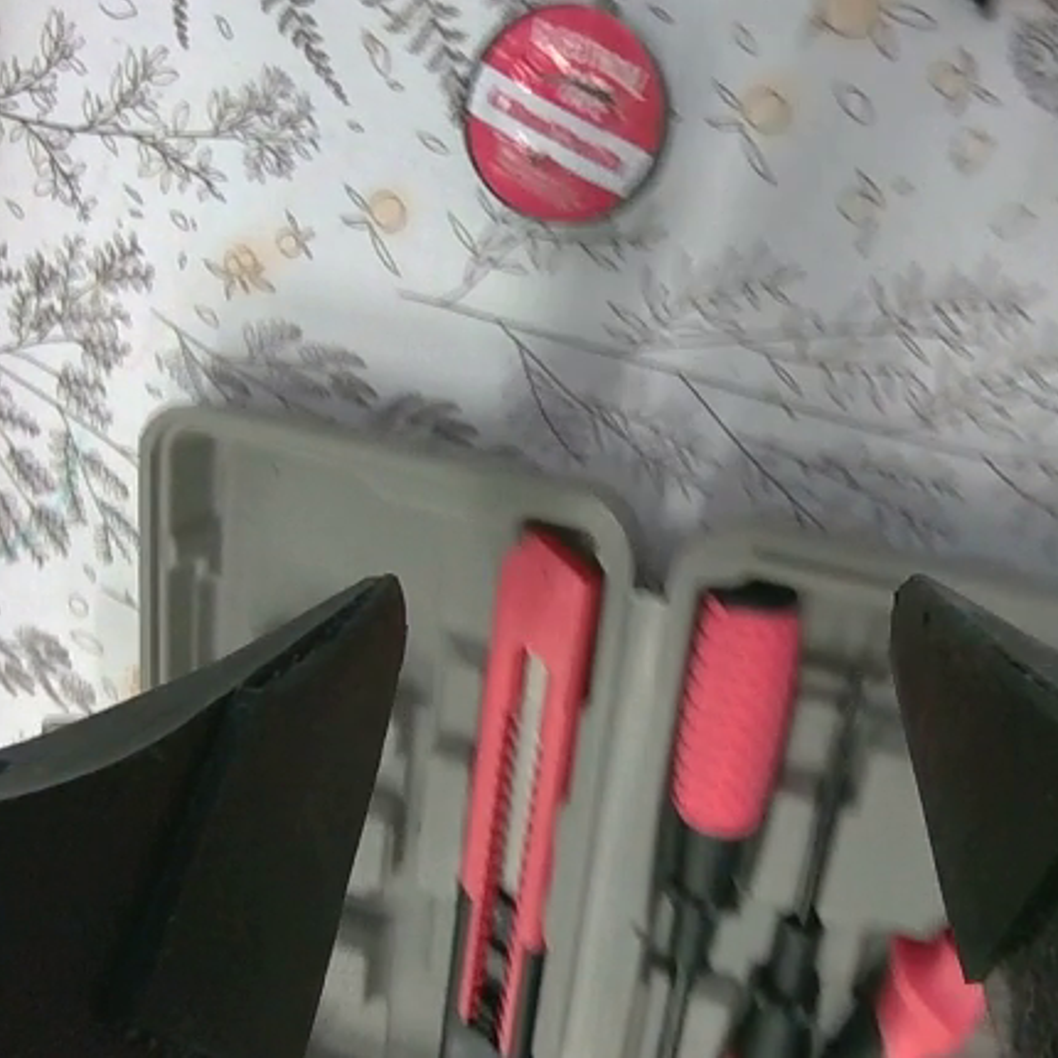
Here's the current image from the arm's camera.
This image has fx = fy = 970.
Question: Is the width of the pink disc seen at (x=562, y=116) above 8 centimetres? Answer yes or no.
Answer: No

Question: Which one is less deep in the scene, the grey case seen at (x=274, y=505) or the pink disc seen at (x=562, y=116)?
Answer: The pink disc

